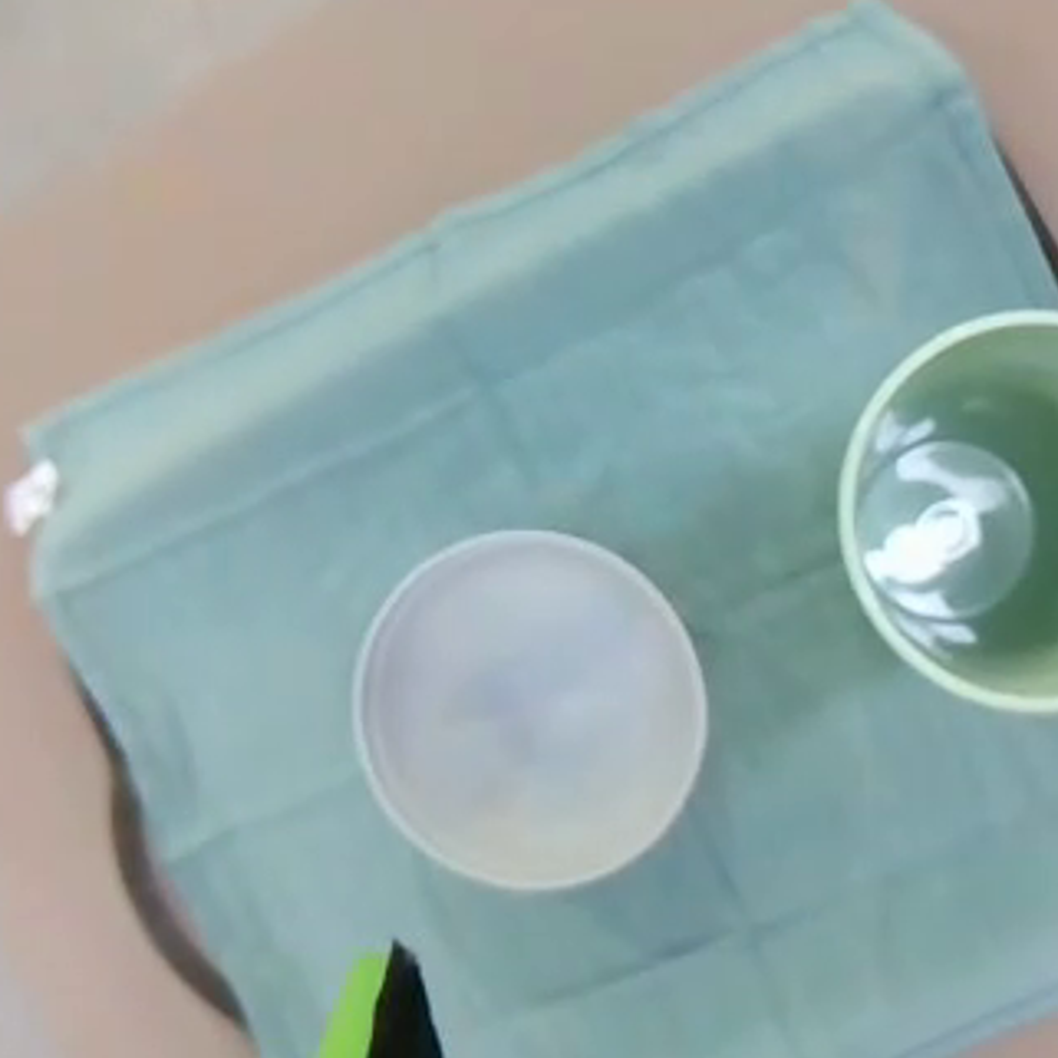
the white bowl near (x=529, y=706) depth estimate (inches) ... 15.5
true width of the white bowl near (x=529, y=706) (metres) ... 0.115
